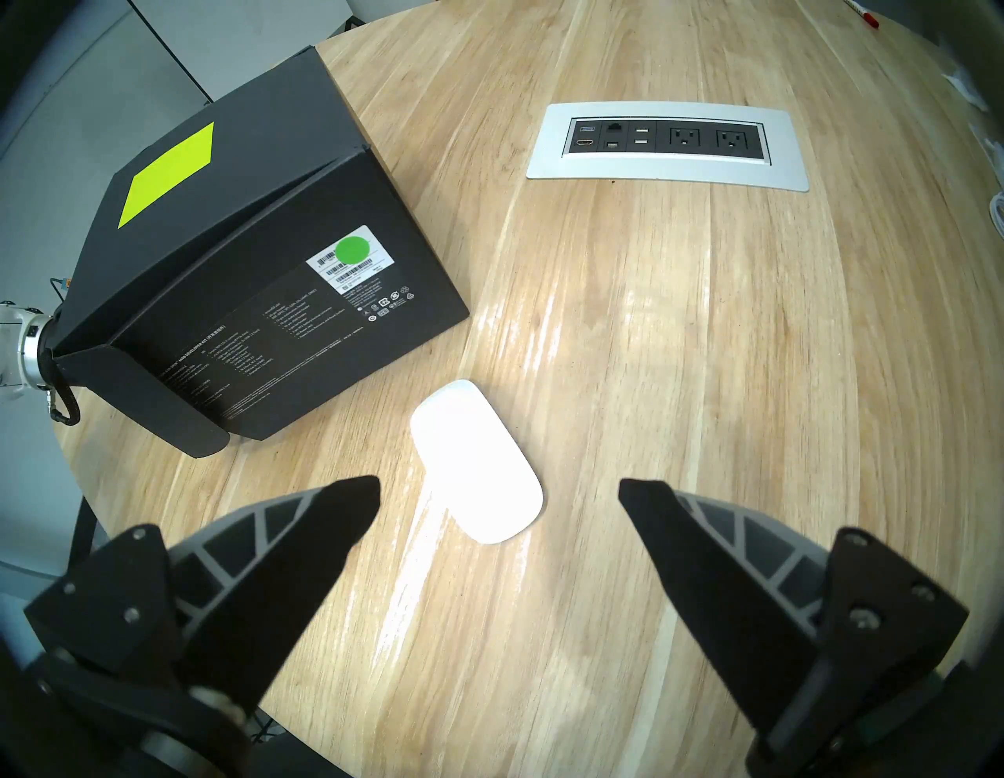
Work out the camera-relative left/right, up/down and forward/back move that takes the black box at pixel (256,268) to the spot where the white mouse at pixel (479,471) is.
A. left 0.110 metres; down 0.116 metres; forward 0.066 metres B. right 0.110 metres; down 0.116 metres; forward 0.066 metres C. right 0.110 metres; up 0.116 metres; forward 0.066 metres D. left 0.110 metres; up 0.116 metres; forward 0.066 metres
B
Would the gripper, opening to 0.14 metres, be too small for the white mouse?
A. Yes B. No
B
